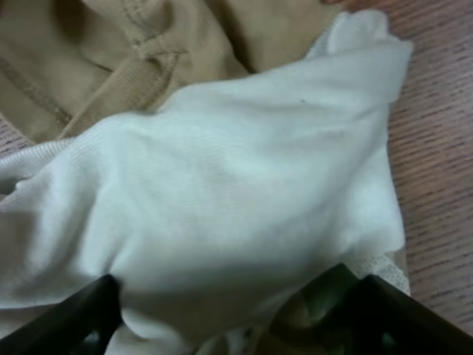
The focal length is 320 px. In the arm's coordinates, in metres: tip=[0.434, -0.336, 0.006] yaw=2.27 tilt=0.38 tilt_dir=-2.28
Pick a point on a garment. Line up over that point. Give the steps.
Garment: pixel (207, 198)
Where the gripper would land: (241, 291)
Gap right in the picture ≈ -0.008 m
Gap up in the picture ≈ 0.030 m
Picture right, in the arm's axes = (cos(yaw), sin(yaw)) = (cos(2.27), sin(2.27)) = (-0.644, 0.765)
Picture up, in the arm's axes = (-sin(yaw), cos(yaw)) = (-0.765, -0.644)
Move = gap right × picture right + gap up × picture up = -0.008 × (-0.644, 0.765) + 0.030 × (-0.765, -0.644) = (-0.018, -0.025) m
Target = tip + move = (0.434, -0.336) + (-0.018, -0.025) = (0.416, -0.361) m
Length of the move = √((-0.018)² + (-0.025)²) = 0.031 m
Lined up before moving (within 0.02 m)? 0.031 ≥ 0.02, so no
